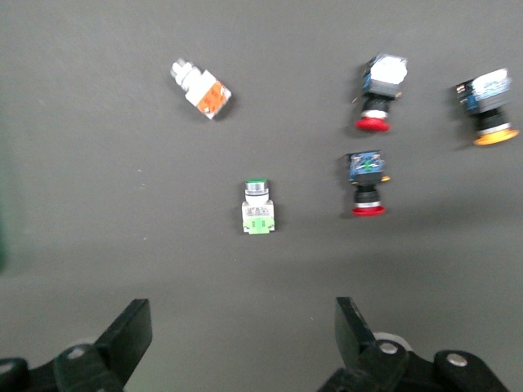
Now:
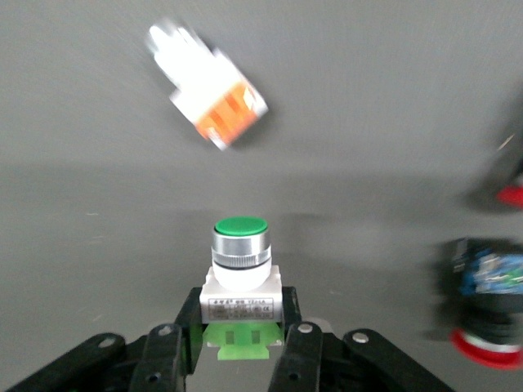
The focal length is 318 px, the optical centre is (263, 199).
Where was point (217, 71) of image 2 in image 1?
[206, 79]
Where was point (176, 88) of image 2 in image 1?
[186, 92]
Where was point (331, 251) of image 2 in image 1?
[278, 172]
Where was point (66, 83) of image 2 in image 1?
[124, 97]
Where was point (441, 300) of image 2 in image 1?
[344, 193]
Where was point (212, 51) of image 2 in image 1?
[203, 72]
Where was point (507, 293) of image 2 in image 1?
[365, 172]
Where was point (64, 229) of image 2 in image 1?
[124, 181]
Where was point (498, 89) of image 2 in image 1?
[344, 74]
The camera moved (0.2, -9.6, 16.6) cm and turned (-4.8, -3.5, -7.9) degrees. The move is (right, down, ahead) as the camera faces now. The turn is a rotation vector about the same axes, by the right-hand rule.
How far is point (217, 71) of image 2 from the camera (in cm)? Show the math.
Match in image 1: (206, 79)
Lens distortion: small
Corrected for the turn = (206, 79) rotated by (4.8, 3.5, 7.9) degrees = (243, 43)
Disparity in y = 43 − 71 = -28 px
Pixels from centre = 43 − 199 = -156 px
Depth = (focal length × move down − pixels from centre × move ahead) / disparity = (318 × (-9.6) − (-156) × 16.6) / (-28) = (-3052.8 − (-2589.6)) / (-28) = -463.2 / (-28) = 16.5 cm
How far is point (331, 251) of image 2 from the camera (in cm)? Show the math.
Match in image 1: (278, 172)
Lens distortion: small
Corrected for the turn = (278, 172) rotated by (4.8, 3.5, 7.9) degrees = (303, 148)
Disparity in y = 148 − 251 = -103 px
Pixels from centre = 148 − 199 = -51 px
Depth = (focal length × move down − pixels from centre × move ahead) / disparity = (318 × (-9.6) − (-51) × 16.6) / (-103) = (-3052.8 − (-846.6)) / (-103) = -2206.2 / (-103) = 21.4 cm
